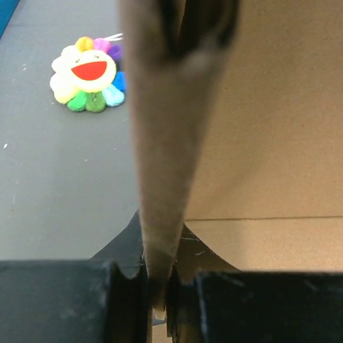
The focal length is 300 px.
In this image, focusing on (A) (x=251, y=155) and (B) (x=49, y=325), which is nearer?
(B) (x=49, y=325)

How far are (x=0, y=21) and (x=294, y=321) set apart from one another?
35.2 cm

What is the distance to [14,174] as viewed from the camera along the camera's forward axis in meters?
0.21

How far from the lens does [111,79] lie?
241 millimetres

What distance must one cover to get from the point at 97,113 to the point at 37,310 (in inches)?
8.88

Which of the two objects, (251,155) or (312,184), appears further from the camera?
(312,184)

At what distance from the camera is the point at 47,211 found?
0.20 m

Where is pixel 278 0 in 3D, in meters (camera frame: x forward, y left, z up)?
(0.070, -0.025, 0.040)

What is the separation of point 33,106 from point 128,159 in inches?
3.87

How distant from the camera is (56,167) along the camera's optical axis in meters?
0.22

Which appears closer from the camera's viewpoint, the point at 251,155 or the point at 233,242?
the point at 251,155

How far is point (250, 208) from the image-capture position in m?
0.18

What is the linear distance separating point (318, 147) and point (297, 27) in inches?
2.51

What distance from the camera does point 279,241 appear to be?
0.19 m

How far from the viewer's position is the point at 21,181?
212 mm

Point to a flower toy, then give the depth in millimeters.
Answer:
(89, 64), 241 millimeters

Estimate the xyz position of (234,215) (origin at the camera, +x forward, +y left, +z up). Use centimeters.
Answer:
(19.4, -4.1, -2.9)

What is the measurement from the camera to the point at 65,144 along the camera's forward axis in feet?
0.75
